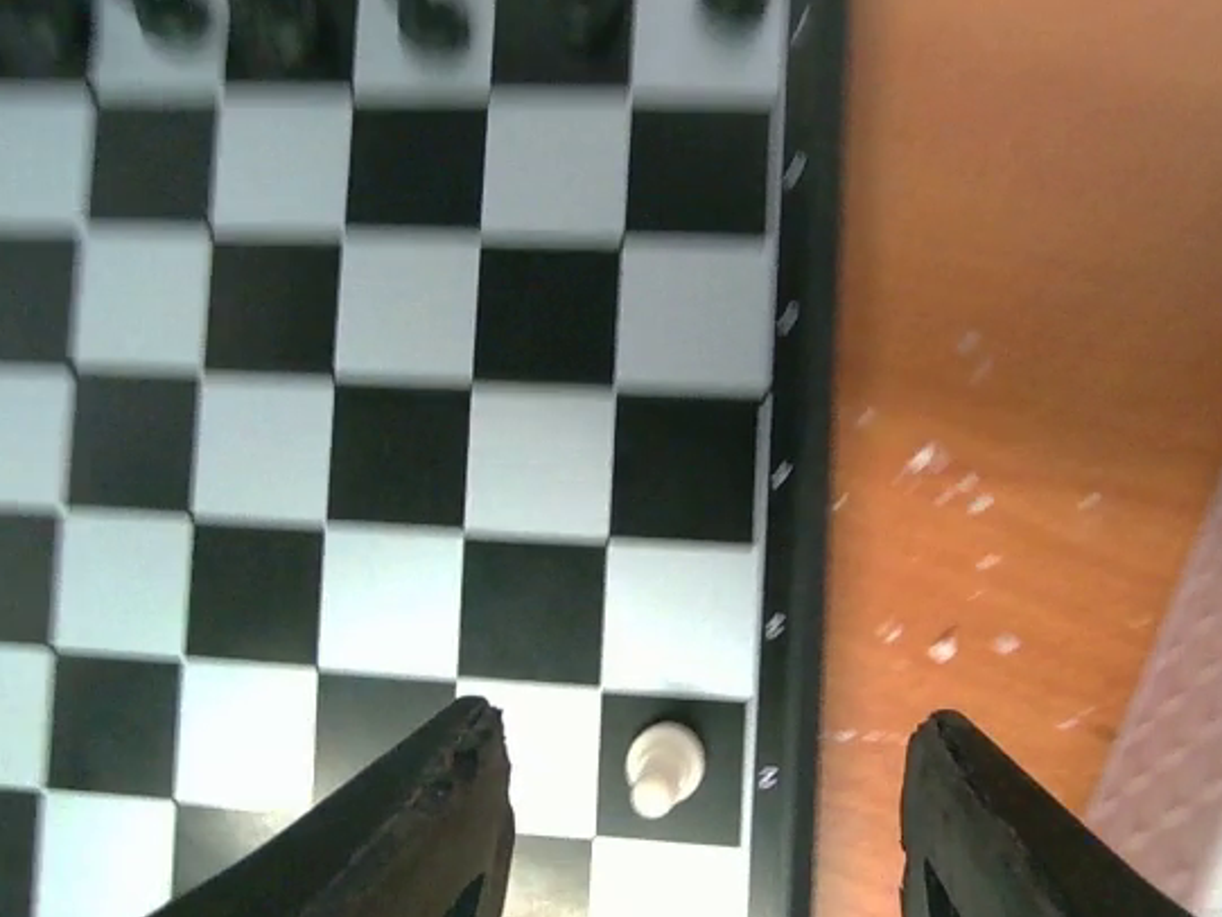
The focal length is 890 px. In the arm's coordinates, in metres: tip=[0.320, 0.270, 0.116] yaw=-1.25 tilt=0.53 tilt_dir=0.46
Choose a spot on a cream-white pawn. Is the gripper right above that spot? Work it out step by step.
Cream-white pawn: at (667, 753)
Spot straight below the gripper: (755, 618)
Offset right in the picture ≈ -0.018 m
Offset up in the picture ≈ -0.027 m
Picture right, in the arm's axes = (cos(yaw), sin(yaw)) = (cos(-1.25), sin(-1.25)) = (0.315, -0.949)
Picture up, in the arm's axes = (-sin(yaw), cos(yaw)) = (0.949, 0.315)
Move = offset right · picture right + offset up · picture up = -0.018 · (0.315, -0.949) + (-0.027) · (0.949, 0.315) = (-0.031, 0.009) m
Goal = tip + move = (0.320, 0.270) + (-0.031, 0.009) = (0.289, 0.279) m
Length of the move = √((-0.031)² + 0.009²) = 0.032 m
Lined up (within 0.02 m)? 0.032 ≥ 0.02, so no
